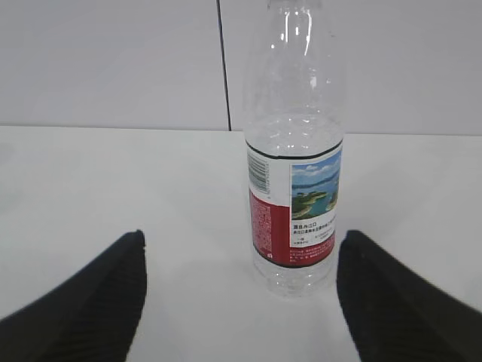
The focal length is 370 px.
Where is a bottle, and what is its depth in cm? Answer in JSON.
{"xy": [294, 83], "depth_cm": 20.2}
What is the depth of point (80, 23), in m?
0.48
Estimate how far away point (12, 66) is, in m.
0.53
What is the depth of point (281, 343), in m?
0.25
